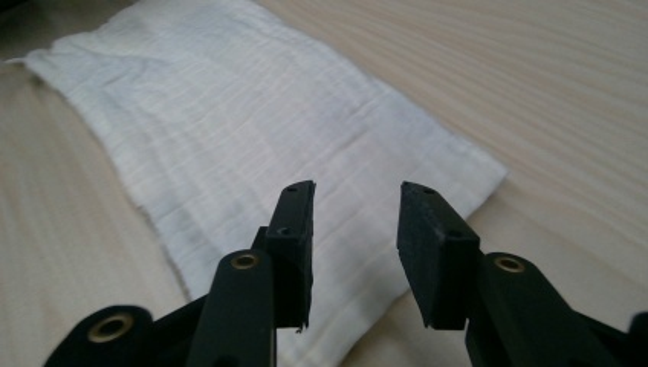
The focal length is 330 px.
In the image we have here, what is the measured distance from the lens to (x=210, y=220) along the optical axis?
162 millimetres

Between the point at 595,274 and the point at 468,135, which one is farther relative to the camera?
the point at 468,135

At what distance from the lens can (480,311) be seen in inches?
2.54

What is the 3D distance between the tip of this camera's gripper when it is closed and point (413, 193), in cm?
2.7

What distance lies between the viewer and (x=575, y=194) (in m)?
0.149

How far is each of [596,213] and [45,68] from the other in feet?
1.166

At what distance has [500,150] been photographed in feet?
0.543

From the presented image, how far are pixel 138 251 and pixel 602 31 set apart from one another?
28.9 centimetres

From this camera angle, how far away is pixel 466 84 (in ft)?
0.625

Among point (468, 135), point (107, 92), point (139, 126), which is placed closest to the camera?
point (468, 135)

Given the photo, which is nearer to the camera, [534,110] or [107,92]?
[534,110]

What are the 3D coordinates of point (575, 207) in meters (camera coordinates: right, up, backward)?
(0.111, -0.011, -0.146)

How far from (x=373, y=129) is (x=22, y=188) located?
0.201m

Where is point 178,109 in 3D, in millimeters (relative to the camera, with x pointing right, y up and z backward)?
(-90, 46, -206)

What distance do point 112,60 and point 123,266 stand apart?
16.6 cm

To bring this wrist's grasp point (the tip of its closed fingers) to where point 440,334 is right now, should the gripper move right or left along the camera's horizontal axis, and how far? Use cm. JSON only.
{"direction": "right", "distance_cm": 3.6}

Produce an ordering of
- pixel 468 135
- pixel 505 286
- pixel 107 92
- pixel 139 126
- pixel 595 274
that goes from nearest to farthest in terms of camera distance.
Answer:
pixel 505 286 < pixel 595 274 < pixel 468 135 < pixel 139 126 < pixel 107 92

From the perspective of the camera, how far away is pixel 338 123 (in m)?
0.186

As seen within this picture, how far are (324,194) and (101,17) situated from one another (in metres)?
0.259

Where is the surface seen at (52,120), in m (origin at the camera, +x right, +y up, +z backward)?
(-0.176, 0.041, -0.215)

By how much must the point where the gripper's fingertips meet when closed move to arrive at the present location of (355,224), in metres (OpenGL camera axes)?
(0.006, -0.012, -0.041)

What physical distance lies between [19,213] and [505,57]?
28.9 centimetres

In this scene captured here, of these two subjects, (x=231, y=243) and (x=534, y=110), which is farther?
(x=534, y=110)

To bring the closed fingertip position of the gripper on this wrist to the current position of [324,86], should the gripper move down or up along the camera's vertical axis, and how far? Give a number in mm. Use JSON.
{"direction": "up", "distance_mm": 66}

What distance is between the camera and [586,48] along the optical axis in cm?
19.5

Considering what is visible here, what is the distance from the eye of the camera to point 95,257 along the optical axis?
159 millimetres

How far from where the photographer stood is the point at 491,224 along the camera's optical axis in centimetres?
14.6
